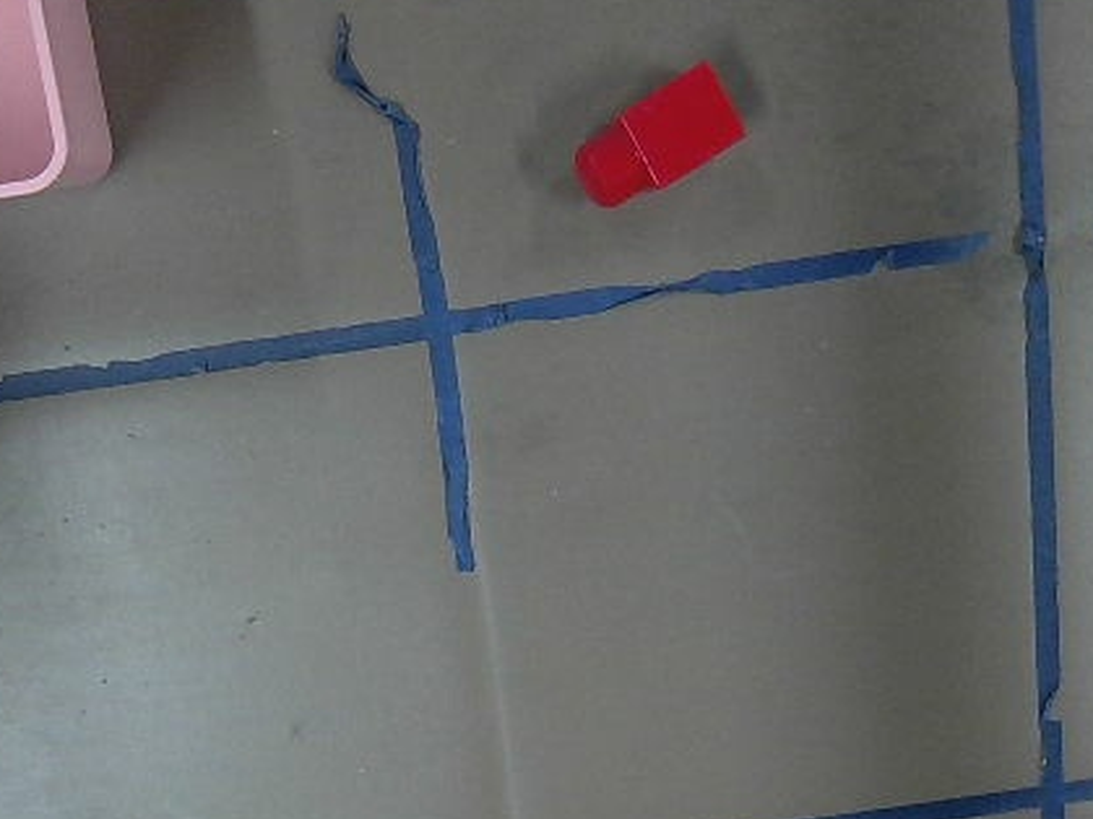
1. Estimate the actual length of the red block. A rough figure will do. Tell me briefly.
The maximum extent of the red block is roughly 60 mm.
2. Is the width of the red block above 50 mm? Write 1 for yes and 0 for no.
0
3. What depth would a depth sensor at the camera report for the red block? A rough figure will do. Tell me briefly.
From where the picture was taken, the red block is about 436 mm away.
